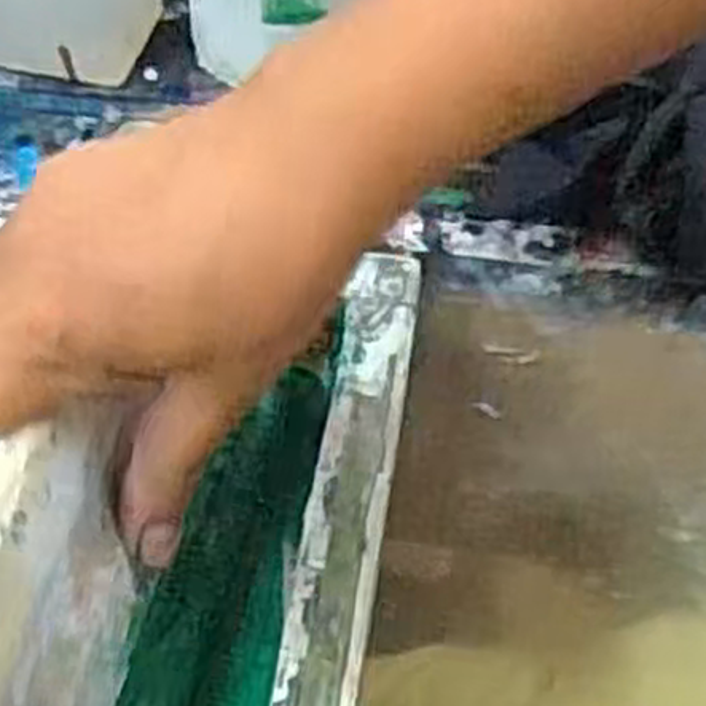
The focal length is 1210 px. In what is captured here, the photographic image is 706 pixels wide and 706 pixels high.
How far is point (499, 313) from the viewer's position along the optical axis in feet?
1.664

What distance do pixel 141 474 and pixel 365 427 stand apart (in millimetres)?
94

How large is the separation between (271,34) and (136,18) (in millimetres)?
67

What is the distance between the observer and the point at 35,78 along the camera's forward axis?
570 millimetres

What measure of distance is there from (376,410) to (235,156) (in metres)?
0.141

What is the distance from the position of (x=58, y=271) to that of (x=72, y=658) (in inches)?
4.26

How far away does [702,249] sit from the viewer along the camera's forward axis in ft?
1.736

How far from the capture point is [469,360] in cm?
48.9

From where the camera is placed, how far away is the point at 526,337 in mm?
500

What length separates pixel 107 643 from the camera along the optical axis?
1.125ft

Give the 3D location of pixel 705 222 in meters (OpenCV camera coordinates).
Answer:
(0.146, -0.054, 0.534)

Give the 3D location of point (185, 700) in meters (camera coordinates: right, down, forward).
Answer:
(-0.053, 0.111, 0.377)

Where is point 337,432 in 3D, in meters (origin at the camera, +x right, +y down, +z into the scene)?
(-0.006, 0.028, 0.418)

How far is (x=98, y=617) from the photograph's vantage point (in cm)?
34.5

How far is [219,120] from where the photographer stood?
1.042 ft

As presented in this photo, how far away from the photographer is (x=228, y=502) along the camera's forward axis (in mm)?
412
